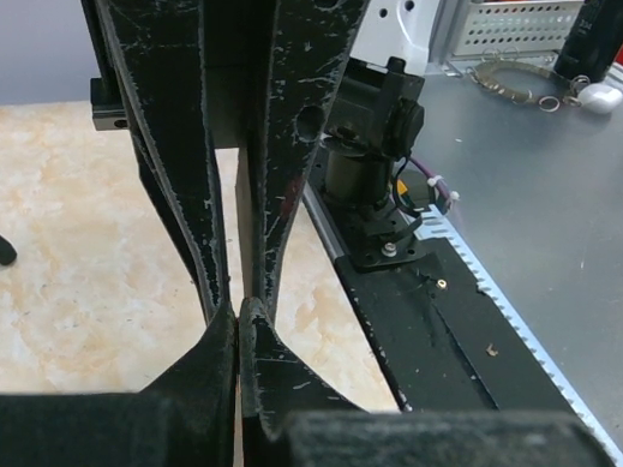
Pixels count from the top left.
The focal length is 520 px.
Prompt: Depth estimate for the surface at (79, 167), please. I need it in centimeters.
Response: 52.4 cm.

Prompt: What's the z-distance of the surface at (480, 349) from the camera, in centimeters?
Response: 41.6 cm.

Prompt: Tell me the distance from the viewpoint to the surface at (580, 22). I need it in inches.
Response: 31.1 in.

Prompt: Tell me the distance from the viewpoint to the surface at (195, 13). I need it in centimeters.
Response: 10.3 cm.

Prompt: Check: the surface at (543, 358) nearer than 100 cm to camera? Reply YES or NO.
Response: YES.

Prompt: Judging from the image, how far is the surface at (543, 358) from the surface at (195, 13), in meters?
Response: 0.402 m.

